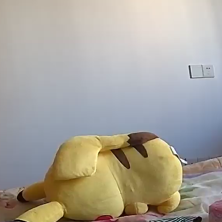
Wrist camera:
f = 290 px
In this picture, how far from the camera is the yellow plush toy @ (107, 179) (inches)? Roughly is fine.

About 29 in.

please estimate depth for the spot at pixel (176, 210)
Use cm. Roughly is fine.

Maybe 76 cm.

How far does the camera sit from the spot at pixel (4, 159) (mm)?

Approximately 1773 mm.

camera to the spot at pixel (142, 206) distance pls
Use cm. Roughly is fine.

It's roughly 76 cm from the lens.

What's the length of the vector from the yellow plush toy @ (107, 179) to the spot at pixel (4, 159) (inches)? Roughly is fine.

I'd say 49 in.

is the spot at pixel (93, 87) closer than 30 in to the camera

no

